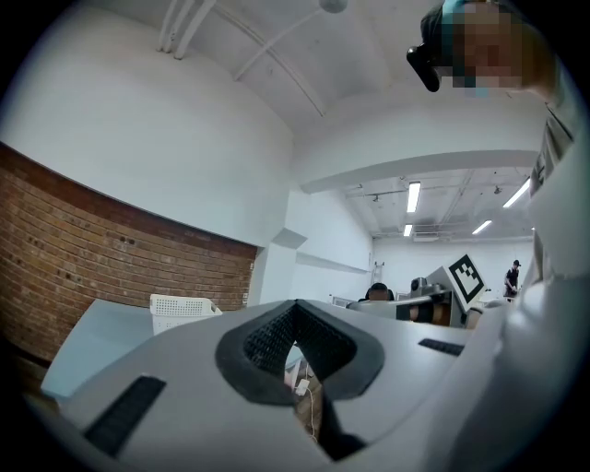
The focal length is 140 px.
**Which one is closer up, the spot at pixel [247, 189] or the basket at [184, 310]?**
basket at [184, 310]

**Which one is closer up, the spot at pixel [224, 226] or the spot at pixel [413, 218]?**
spot at pixel [224, 226]

**Which one is closer up, the spot at pixel [384, 314] or the spot at pixel [416, 271]?**
spot at pixel [384, 314]

**Which one is closer up, the spot at pixel [174, 241] or the spot at pixel [368, 188]?**
spot at pixel [174, 241]

**What's the spatial distance between the basket at [184, 310] and the spot at pixel [368, 188]? [mm]**
3518

